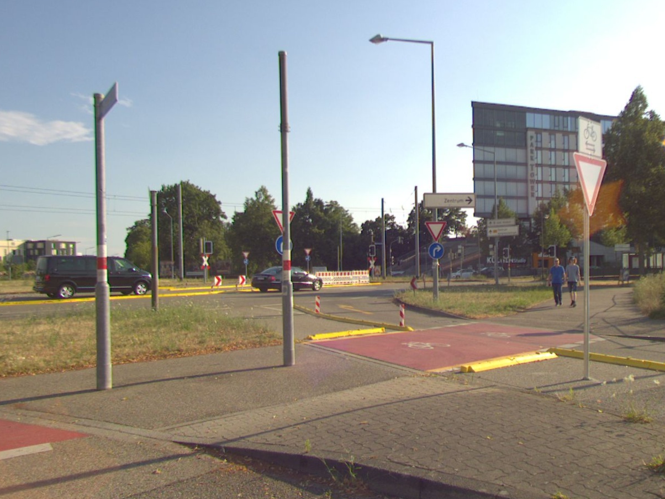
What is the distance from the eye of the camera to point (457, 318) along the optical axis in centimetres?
1621

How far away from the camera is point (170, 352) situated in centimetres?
960

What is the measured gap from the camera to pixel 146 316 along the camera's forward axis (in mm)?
14910

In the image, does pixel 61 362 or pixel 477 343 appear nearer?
pixel 61 362

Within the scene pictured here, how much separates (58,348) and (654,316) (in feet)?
44.0

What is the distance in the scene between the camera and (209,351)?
9.82m

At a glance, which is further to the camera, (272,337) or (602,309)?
(602,309)

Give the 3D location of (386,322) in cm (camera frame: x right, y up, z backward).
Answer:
(151, -196, -1492)

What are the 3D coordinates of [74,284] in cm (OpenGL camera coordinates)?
(-1181, -162, -2672)

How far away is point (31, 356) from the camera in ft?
30.8

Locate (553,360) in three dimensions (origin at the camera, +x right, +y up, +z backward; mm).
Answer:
(3403, -1651, -8150)

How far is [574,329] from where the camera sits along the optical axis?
12308mm

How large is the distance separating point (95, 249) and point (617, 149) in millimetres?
41974

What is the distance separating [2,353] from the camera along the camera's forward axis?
957 centimetres

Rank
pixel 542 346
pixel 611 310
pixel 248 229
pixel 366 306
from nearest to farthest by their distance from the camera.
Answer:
pixel 542 346 < pixel 611 310 < pixel 366 306 < pixel 248 229

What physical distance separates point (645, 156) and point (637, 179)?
1653 millimetres

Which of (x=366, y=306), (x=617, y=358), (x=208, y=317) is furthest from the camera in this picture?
(x=366, y=306)

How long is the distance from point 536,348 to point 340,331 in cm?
474

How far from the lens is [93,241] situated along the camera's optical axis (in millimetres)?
7140

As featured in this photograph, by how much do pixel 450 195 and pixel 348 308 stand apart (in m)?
5.59

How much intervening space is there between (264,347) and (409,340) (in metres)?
2.77

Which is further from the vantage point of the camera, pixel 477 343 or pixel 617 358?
pixel 477 343

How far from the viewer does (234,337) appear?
1062 cm
